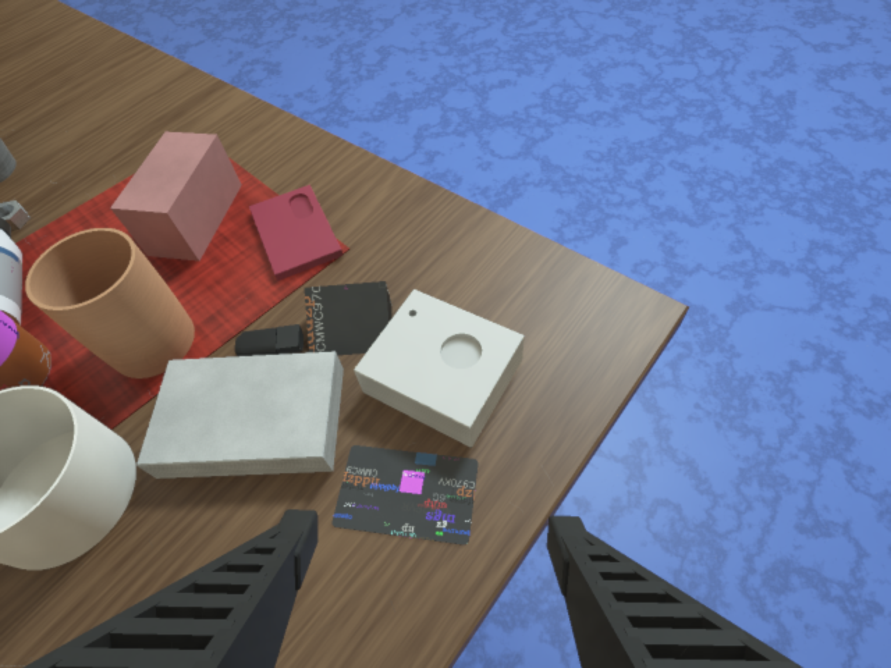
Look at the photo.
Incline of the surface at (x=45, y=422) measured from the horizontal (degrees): 90
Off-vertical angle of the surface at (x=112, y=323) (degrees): 0
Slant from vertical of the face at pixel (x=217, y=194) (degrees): 0
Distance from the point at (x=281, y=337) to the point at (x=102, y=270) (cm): 13.7
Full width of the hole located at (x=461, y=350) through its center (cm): 2.8
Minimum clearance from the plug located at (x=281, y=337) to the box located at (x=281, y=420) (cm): 0.9
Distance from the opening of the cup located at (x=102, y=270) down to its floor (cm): 8.7
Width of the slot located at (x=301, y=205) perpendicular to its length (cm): 1.8
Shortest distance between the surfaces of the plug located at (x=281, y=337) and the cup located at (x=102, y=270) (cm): 4.0
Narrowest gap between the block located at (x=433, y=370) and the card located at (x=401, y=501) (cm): 0.8
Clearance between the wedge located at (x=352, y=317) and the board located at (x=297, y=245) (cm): 4.3
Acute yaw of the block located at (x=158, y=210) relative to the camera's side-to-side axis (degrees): 80
